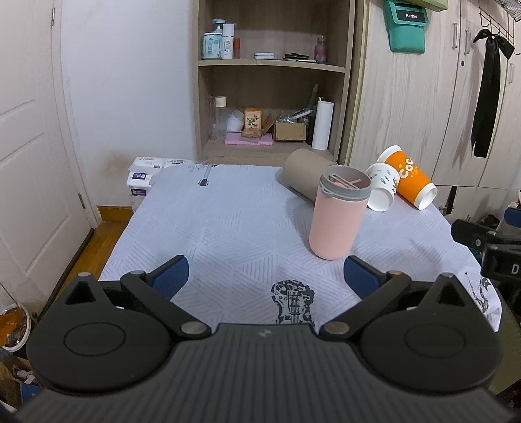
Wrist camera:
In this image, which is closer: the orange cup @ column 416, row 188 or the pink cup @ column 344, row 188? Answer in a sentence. Comparing the orange cup @ column 416, row 188 with the pink cup @ column 344, row 188, the nearer to the camera is the pink cup.
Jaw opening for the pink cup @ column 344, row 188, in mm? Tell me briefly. The pink cup @ column 344, row 188 is roughly 60 mm across.
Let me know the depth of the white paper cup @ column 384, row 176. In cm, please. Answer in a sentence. Relative to the camera, the white paper cup @ column 384, row 176 sits at a depth of 40.8 cm.
